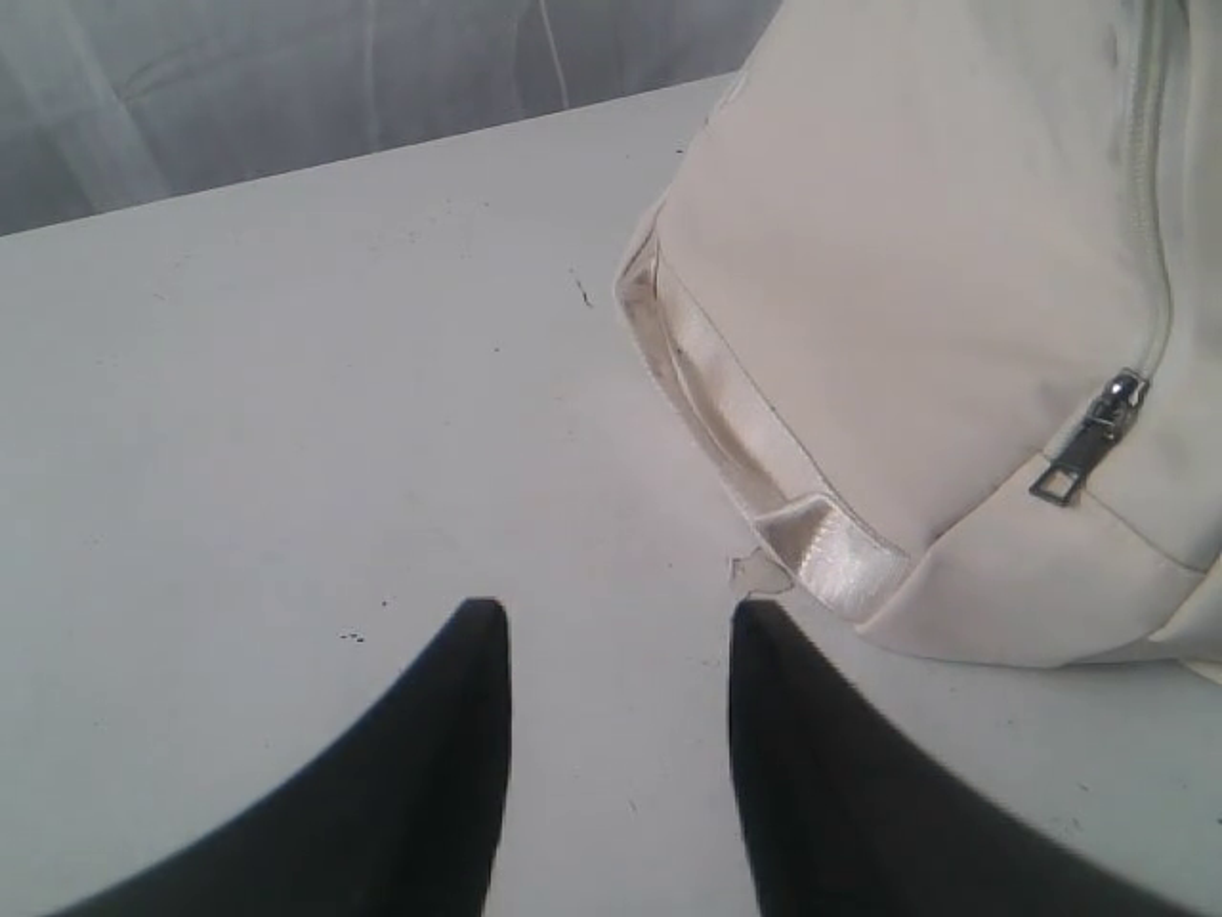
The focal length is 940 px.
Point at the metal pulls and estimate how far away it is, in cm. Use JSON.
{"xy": [1093, 436], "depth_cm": 24.6}
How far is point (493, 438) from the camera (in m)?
0.40
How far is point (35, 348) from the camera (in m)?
0.52
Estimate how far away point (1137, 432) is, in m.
0.24
